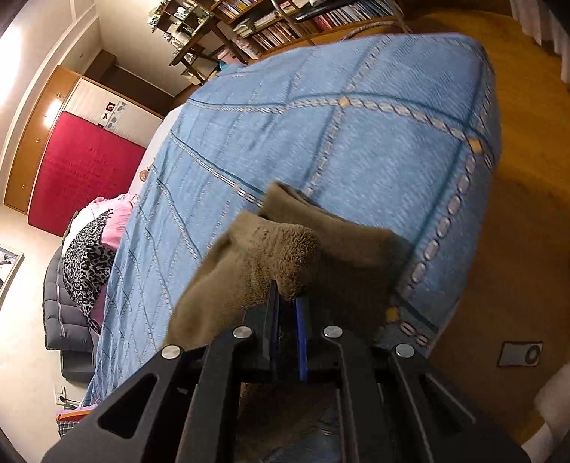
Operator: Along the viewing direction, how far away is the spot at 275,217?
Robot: 20.4 cm.
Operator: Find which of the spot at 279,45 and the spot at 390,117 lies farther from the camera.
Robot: The spot at 279,45.
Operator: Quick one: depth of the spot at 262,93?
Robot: 35.8 cm.
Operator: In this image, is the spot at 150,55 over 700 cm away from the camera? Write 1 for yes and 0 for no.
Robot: 0
